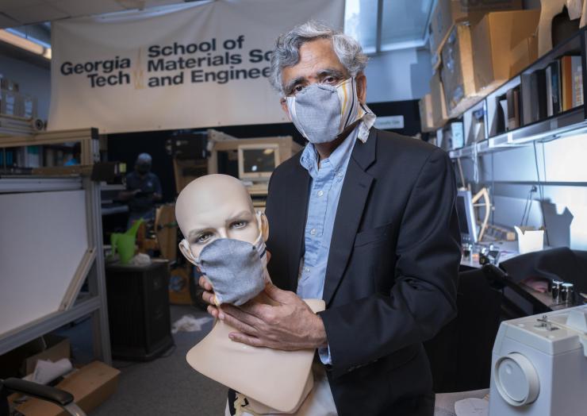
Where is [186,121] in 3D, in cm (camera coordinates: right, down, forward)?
(-100, -81, 371)

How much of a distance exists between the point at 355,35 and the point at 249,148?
3.67 meters

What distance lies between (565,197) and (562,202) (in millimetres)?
41

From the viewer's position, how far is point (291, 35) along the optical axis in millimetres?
1021

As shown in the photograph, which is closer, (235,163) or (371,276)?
(371,276)

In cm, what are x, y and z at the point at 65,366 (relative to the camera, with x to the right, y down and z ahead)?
(-155, 108, 271)

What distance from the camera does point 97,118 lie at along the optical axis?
3.85 metres

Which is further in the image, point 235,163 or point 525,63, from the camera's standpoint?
point 235,163

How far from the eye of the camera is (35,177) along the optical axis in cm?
239

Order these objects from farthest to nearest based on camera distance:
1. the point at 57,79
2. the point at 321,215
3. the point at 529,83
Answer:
the point at 57,79, the point at 529,83, the point at 321,215

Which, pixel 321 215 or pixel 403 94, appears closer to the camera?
pixel 321 215

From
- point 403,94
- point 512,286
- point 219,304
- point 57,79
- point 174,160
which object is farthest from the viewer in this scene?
point 403,94

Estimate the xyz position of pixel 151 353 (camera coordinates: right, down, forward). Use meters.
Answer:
(-1.23, 1.25, 3.42)

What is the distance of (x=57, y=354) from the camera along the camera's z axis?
2838mm

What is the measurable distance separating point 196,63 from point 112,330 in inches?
98.8

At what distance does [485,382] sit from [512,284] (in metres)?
0.53

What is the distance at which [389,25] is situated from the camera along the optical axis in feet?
21.2

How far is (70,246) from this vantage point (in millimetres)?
2680

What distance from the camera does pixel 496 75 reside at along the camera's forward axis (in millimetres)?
2613

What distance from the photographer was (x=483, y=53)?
2.73 meters

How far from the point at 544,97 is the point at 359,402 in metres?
2.03

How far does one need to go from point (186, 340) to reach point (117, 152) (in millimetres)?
6657

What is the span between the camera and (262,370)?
0.86m
